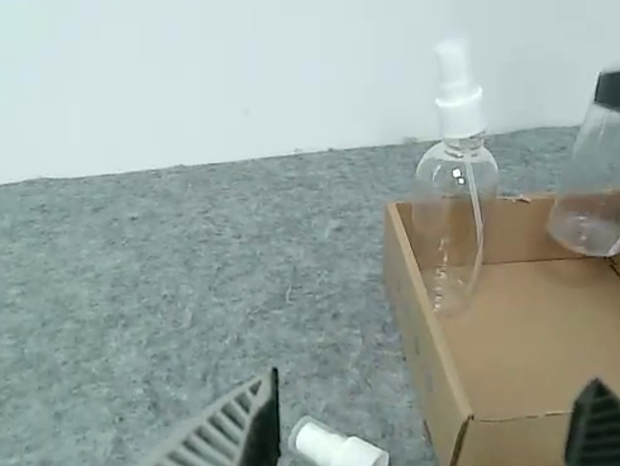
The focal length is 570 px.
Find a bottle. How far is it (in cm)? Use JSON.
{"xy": [457, 171], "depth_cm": 31.2}
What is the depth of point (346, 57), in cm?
52.4
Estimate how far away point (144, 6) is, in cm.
47.2
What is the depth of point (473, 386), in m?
0.329
